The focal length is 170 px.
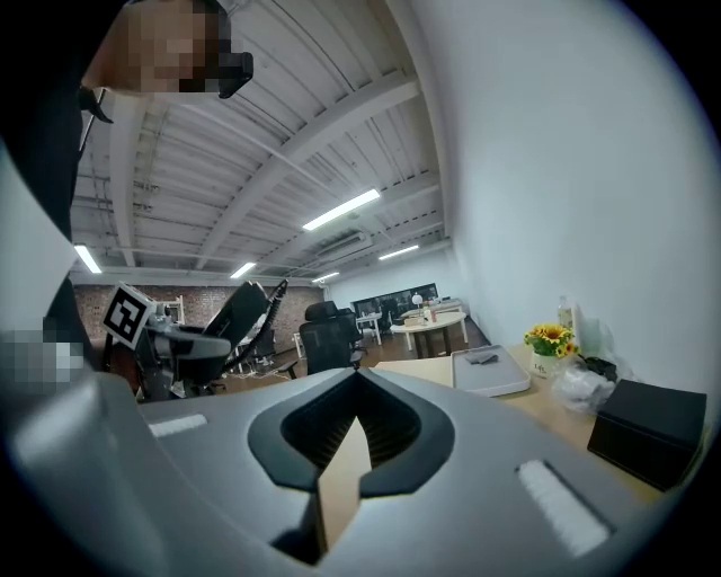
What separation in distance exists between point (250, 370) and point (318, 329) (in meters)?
3.613

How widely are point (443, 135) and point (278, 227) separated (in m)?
3.224

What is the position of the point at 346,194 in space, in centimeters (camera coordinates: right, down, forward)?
(-24.1, -156.8, 270.2)

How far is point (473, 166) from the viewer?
3.558 feet

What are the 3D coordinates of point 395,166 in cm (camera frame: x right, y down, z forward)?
(53.6, -181.1, 223.8)

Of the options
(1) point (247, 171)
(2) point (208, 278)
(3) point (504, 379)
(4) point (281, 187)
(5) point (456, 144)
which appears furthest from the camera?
(2) point (208, 278)

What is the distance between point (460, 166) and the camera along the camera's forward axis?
4.624 ft

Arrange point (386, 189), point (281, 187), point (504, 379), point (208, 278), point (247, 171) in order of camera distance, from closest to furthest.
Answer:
point (504, 379)
point (247, 171)
point (281, 187)
point (386, 189)
point (208, 278)

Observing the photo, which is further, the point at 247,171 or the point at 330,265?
the point at 330,265

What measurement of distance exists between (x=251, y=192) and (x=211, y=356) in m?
2.328

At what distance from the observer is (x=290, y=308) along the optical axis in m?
5.151

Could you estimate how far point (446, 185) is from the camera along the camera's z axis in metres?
2.249

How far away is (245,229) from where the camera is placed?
2956mm

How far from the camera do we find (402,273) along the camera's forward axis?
4776 millimetres

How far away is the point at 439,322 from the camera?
5.807ft

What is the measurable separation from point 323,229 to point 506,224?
10.419 feet

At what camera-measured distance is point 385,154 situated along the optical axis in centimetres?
199.4

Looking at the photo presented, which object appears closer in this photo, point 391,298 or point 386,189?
point 386,189

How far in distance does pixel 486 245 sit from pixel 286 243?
158.75 inches

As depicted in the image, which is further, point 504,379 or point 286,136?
point 286,136

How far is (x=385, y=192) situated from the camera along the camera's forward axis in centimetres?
280.2

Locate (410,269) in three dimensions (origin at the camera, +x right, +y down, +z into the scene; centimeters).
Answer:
(142.5, -45.7, 471.5)

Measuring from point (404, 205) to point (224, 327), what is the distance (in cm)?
389.7
